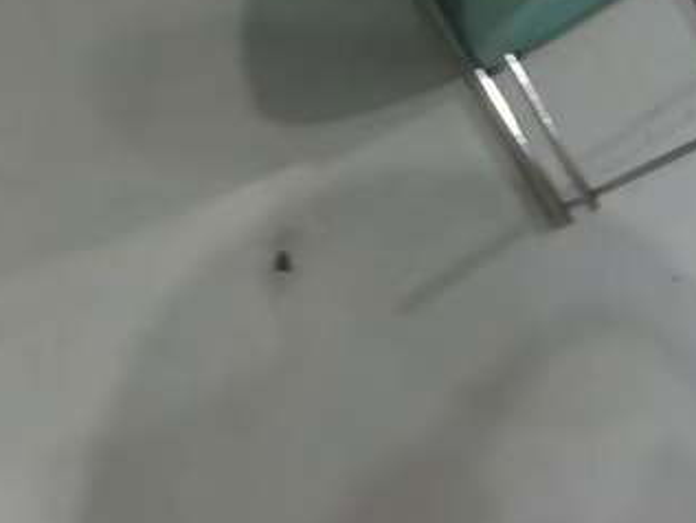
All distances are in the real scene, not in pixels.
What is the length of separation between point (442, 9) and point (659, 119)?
0.229 ft

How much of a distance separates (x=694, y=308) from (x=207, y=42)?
0.14 m

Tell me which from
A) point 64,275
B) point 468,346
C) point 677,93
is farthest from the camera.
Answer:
point 677,93

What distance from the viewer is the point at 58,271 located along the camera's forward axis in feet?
0.82

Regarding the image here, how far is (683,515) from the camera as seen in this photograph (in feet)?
1.05

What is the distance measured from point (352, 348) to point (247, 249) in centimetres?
3.0

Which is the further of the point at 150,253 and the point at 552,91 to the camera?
the point at 552,91

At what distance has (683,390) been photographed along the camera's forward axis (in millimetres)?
328

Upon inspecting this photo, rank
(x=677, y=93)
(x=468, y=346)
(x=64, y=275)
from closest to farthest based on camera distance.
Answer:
(x=64, y=275) < (x=468, y=346) < (x=677, y=93)

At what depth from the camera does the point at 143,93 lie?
268 mm

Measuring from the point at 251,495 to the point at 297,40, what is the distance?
3.85 inches

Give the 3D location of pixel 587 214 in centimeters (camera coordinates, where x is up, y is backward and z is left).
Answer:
(1.1, -32.4, -5.8)

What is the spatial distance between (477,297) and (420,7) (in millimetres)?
67

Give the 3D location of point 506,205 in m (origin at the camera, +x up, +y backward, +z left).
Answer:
(0.013, -0.311, -0.036)

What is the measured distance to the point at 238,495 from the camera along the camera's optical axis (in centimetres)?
25.8

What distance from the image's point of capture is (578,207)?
32.3cm

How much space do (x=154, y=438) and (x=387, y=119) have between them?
0.300 ft

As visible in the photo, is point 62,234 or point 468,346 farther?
point 468,346

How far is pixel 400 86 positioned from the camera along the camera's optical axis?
0.993ft

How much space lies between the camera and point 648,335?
32.6cm

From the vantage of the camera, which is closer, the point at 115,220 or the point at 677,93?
the point at 115,220

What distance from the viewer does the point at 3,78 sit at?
25.4 cm

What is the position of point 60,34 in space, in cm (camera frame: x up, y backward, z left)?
(4.3, -26.2, 5.4)
